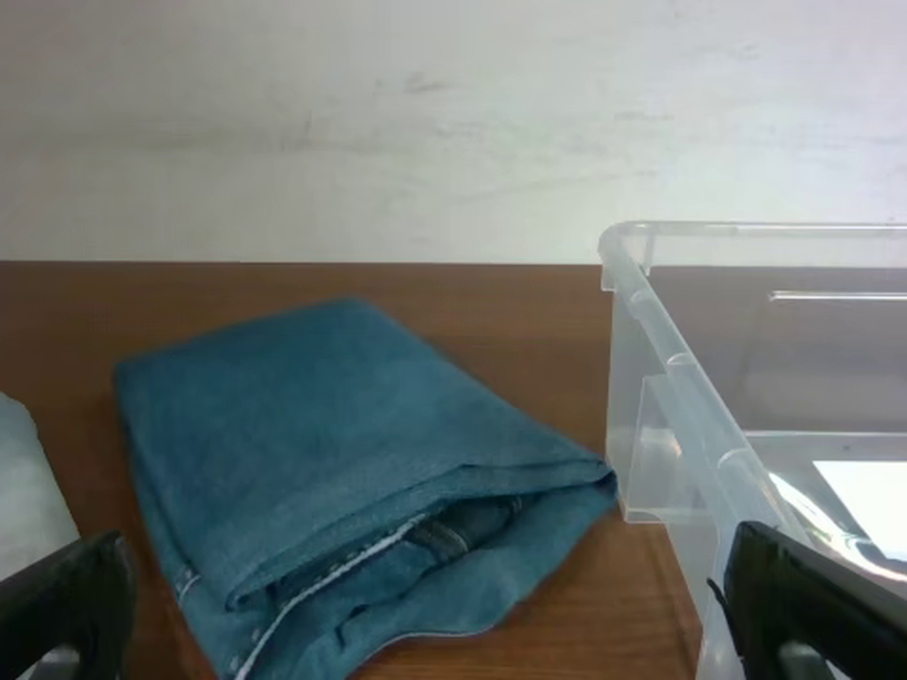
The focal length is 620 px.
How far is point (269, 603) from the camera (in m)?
0.241
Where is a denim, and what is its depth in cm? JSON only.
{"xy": [367, 503], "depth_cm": 26.5}
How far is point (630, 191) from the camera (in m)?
0.589
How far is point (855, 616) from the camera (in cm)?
6.7
